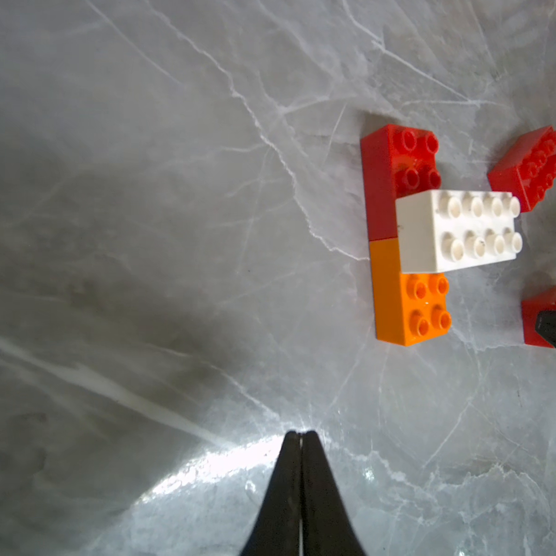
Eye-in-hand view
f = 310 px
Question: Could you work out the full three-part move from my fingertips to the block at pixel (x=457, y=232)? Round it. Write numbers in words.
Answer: seven centimetres right; four centimetres up; six centimetres forward

